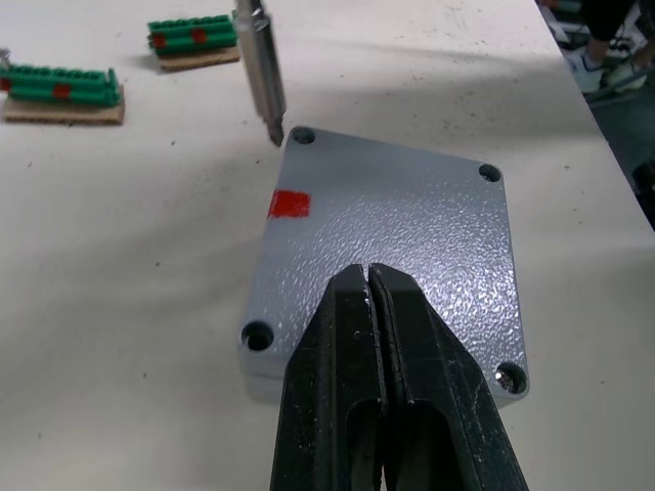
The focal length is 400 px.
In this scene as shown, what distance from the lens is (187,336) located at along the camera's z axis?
0.145 meters

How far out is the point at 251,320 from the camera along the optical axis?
96 millimetres

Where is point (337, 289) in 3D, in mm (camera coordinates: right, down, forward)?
(2, 10, 88)

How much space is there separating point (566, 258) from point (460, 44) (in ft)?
0.574

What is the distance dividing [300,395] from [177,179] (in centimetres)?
14.8

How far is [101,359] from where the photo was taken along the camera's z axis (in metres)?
0.137

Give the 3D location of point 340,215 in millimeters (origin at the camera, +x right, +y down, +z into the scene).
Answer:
(3, -9, 113)

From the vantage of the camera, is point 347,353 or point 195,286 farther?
point 195,286

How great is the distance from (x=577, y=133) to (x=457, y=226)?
7.23 inches

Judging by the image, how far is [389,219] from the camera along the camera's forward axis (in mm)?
114

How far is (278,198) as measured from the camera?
0.383 ft

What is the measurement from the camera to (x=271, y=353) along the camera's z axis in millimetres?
92

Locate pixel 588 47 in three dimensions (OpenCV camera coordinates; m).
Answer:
(0.921, -0.703, 1.390)

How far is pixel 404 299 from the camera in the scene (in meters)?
0.082

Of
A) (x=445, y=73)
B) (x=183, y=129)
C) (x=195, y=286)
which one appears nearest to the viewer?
(x=195, y=286)

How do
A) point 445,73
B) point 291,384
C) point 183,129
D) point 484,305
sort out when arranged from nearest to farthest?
point 291,384
point 484,305
point 183,129
point 445,73

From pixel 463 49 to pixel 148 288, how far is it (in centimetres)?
25.5

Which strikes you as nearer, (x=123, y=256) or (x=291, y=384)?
(x=291, y=384)

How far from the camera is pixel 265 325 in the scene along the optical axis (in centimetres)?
9.7

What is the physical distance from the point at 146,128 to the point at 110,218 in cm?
5.6

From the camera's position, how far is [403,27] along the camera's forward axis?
281mm

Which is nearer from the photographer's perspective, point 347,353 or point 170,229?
point 347,353

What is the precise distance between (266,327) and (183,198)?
103 mm
